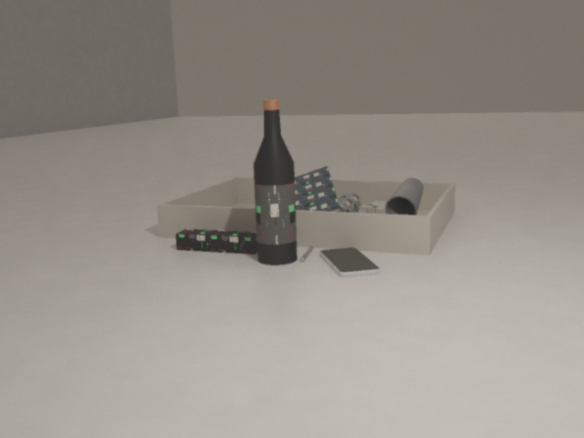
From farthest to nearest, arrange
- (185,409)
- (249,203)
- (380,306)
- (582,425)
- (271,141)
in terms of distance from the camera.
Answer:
1. (249,203)
2. (271,141)
3. (380,306)
4. (185,409)
5. (582,425)

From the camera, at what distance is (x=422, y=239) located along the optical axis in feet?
3.913

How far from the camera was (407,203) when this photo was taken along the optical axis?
1449mm

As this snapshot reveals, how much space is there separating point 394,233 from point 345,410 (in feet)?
1.984

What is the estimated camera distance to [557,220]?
1440mm

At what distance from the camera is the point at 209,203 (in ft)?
5.253

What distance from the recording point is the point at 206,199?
1587 mm

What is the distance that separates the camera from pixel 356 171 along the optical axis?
2311 millimetres

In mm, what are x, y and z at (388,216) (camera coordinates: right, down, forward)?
(186, -4, 1207)

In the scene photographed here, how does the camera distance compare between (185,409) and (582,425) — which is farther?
(185,409)

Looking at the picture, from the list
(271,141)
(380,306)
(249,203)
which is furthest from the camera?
(249,203)

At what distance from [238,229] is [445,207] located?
461 mm

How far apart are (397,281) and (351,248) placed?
7.72 inches

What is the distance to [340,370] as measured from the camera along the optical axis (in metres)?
0.735

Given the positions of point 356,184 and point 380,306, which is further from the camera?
point 356,184

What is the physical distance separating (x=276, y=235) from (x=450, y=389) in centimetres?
53.3

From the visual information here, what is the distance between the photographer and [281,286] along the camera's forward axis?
1.042 meters

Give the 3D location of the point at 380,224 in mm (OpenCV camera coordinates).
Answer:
(171, 11, 1217)

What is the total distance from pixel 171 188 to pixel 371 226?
1.014m

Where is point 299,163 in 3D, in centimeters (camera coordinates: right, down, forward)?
(3.2, -22.6, 256.5)

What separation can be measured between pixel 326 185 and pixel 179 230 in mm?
357

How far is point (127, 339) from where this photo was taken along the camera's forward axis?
0.847m

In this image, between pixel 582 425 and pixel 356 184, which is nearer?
pixel 582 425
